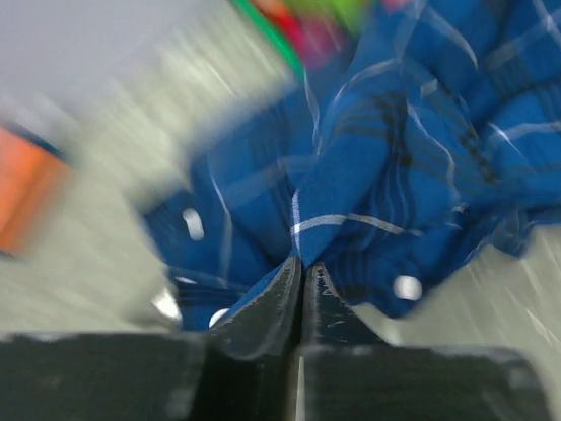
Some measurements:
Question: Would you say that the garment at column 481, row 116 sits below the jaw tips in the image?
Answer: no

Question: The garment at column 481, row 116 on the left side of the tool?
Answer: no

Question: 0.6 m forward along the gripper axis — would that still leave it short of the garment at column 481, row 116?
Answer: no

